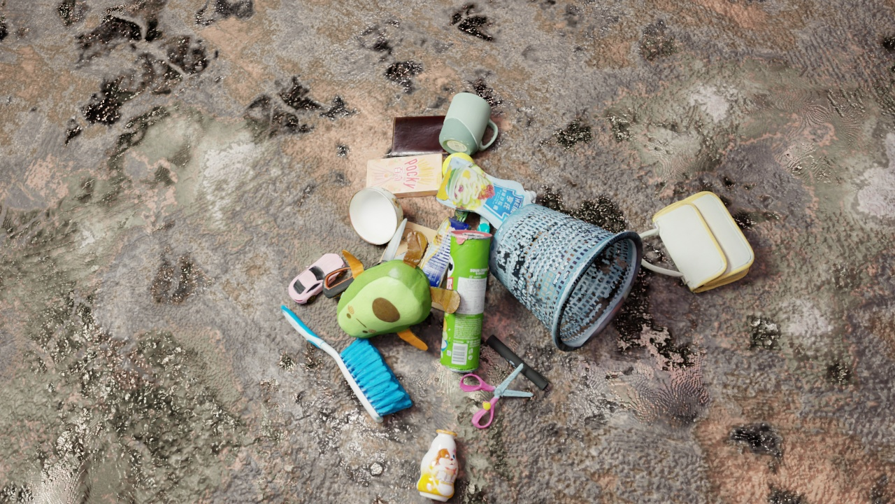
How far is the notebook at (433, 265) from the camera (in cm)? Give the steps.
Edge pixels: (446, 218), (446, 312)
True size across the view ≈ 17.9 cm
Apparent size = 312 − 218 = 94 px
Focal length ≈ 640 px
Depth = focal length × true size / apparent size = 640 × 17.9 / 94 = 121.9 cm
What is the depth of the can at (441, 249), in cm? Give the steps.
Edge pixels: (462, 221), (430, 285)
True size across the view ≈ 13.2 cm
Apparent size = √((462 − 430)² + (285 − 221)²) = 72 px
Depth = focal length × true size / apparent size = 640 × 13.2 / 72 = 117.3 cm
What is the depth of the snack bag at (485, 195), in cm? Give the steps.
Edge pixels: (447, 156), (533, 202)
True size across the view ≈ 18.5 cm
Apparent size = √((533 − 447)² + (202 − 156)²) = 98 px
Depth = focal length × true size / apparent size = 640 × 18.5 / 98 = 120.8 cm
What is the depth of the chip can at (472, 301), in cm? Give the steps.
Edge pixels: (472, 230), (457, 372)
True size across the view ≈ 24.3 cm
Apparent size = √((472 − 457)² + (372 − 230)²) = 143 px
Depth = focal length × true size / apparent size = 640 × 24.3 / 143 = 108.8 cm
